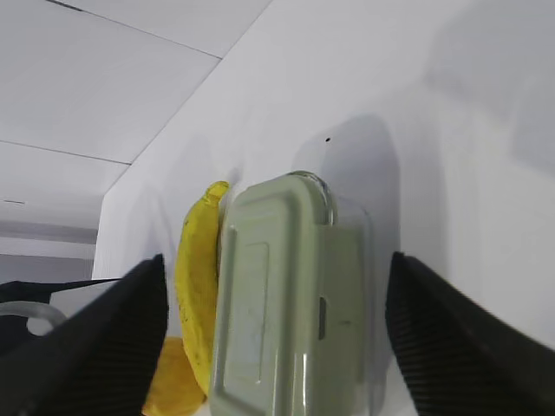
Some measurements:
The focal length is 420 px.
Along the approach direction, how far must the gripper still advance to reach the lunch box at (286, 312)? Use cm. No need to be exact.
In the gripper's forward direction, the gap from the tips to the lunch box measures 6 centimeters.

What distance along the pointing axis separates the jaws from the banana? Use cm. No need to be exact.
Along where the gripper points, the separation between its tips and the banana is 22 centimeters.

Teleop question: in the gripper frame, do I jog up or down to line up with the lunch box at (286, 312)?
To aim directly at the lunch box at (286, 312), the end effector must shift, in its own frame, down.

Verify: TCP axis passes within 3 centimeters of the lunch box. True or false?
False

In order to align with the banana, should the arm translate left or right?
To grasp the banana, the jaws have to slide left.

